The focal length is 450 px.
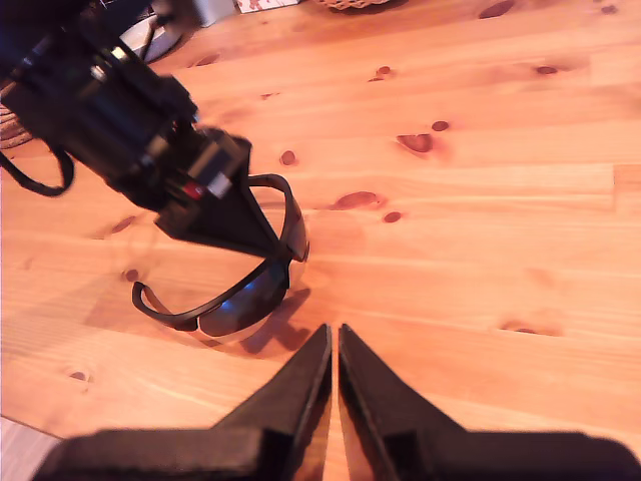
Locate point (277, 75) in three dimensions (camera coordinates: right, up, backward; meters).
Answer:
(-0.063, 0.212, -0.575)

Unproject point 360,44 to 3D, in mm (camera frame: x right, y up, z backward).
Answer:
(40, 240, -550)

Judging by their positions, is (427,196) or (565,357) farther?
(427,196)

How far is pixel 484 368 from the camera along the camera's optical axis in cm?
25.6

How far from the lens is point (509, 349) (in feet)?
0.847

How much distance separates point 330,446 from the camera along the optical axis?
25.9cm

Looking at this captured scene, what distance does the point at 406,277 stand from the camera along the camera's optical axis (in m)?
0.313

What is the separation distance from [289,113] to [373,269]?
0.829 ft

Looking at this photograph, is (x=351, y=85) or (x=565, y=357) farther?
(x=351, y=85)

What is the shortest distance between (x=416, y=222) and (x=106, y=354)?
0.877 feet

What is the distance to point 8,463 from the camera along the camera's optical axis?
1.084ft

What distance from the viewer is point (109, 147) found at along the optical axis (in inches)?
8.39

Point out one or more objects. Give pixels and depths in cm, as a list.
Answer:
- sunglasses [240, 301]: 30.0 cm

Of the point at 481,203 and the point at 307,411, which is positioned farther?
the point at 481,203

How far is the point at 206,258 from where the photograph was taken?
399 mm

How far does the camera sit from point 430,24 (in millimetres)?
521

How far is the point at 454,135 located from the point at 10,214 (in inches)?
21.99

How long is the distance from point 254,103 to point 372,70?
0.481 feet
